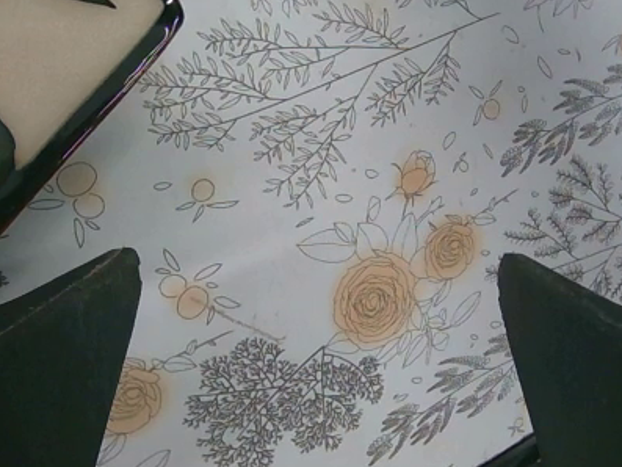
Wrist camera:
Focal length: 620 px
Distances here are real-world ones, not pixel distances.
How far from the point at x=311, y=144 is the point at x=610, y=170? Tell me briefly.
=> That's roughly 164 mm.
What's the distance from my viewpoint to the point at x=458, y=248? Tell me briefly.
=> Close to 274 mm.
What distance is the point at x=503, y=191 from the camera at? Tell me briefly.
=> Its depth is about 278 mm.
